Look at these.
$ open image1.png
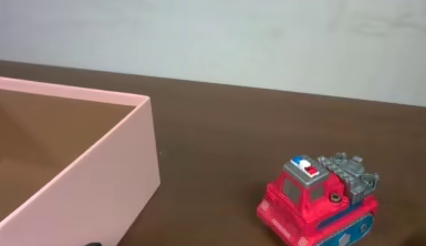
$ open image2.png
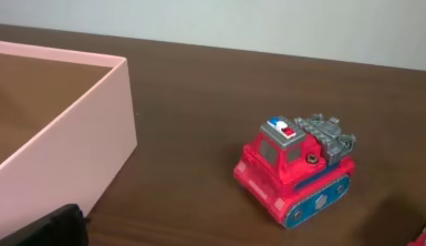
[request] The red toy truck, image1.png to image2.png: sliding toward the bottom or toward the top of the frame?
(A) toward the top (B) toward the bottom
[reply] A
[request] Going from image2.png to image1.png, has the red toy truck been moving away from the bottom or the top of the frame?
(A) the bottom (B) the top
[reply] B
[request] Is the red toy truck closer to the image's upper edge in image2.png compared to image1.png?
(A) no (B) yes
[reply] B
